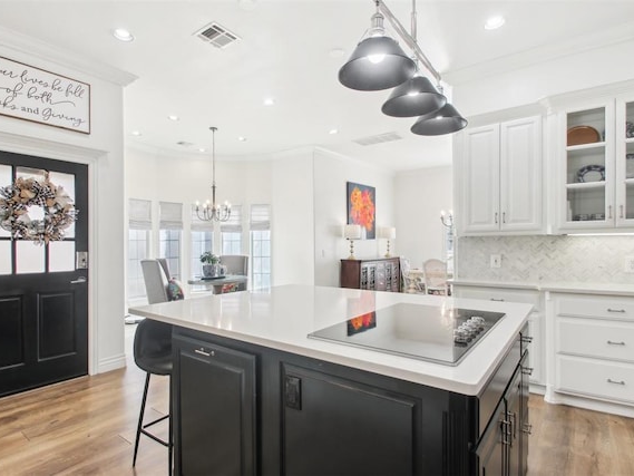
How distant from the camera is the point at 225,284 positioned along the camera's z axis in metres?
5.65

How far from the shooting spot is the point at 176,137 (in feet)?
19.4

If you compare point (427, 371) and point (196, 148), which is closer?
point (427, 371)

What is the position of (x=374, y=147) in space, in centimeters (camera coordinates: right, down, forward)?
(108, -170, 681)

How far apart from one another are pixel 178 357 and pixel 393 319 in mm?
1062

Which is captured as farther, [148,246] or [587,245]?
[148,246]

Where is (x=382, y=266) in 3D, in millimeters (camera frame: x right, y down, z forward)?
(1398, 619, 7737)

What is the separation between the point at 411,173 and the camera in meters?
9.07

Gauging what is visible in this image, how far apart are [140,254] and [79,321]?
10.6 feet

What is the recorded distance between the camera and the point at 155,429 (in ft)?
8.09

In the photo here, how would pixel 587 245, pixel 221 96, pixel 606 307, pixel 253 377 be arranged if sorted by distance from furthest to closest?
pixel 221 96 → pixel 587 245 → pixel 606 307 → pixel 253 377

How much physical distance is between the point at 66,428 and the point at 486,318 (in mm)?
2816

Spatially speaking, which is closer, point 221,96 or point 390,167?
point 221,96

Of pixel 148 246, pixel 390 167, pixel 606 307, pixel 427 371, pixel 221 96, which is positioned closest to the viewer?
pixel 427 371

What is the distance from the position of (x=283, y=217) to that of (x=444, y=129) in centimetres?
518

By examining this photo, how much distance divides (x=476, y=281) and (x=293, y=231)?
13.4ft

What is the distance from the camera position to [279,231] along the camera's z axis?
7226 millimetres

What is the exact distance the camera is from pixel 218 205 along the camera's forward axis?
6.87 m

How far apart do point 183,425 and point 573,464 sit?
224 centimetres

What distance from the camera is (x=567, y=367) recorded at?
2.86 metres

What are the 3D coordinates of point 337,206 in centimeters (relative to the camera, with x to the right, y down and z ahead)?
(40, -63, 725)

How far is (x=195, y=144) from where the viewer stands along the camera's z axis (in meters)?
6.32

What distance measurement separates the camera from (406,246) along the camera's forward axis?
9102mm
